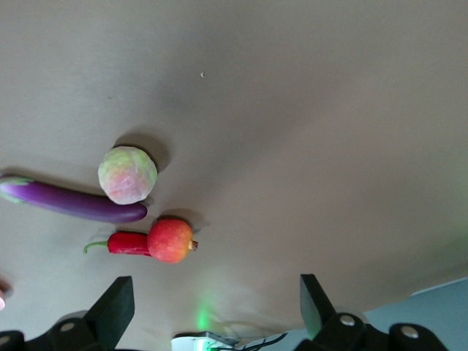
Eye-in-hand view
Q: Reading the image from left to right, which do you come to first, the eggplant or the red chili pepper at (124, 243)?
A: the eggplant
Q: Looking at this photo, which side of the red chili pepper at (124, 243) holds the eggplant, left or right?
A: left
